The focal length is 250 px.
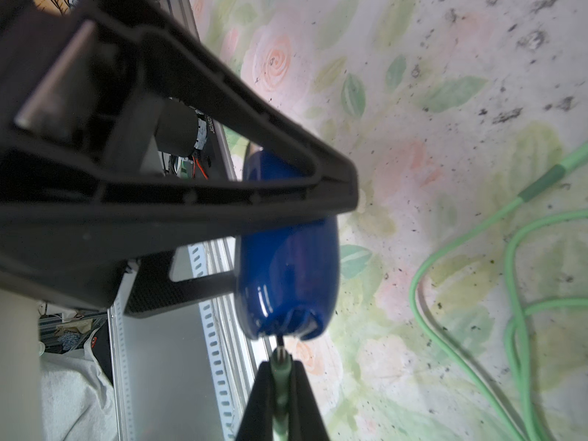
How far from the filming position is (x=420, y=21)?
17.6 centimetres

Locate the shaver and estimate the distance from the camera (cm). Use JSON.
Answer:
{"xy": [287, 266], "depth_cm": 7.5}

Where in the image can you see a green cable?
[470, 236]

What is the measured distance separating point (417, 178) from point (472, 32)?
83mm

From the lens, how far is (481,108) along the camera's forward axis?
15.3 centimetres

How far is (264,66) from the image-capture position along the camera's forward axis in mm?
271

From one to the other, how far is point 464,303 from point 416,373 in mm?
55

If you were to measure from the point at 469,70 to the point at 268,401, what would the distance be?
0.638 feet

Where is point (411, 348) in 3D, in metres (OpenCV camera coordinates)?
(0.079, 0.081, 0.168)

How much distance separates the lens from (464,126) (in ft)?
0.517

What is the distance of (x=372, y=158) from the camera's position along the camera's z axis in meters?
0.192

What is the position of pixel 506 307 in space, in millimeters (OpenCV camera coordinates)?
(117, 45, 140)

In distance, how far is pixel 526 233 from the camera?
13.8cm

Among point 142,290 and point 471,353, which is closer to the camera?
point 142,290

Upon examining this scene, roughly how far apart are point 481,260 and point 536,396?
6.8cm

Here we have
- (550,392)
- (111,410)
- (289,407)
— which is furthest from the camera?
(111,410)

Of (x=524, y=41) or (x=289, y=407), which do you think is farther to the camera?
(x=524, y=41)

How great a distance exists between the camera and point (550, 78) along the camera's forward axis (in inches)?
5.36

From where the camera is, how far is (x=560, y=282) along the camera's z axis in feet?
0.422
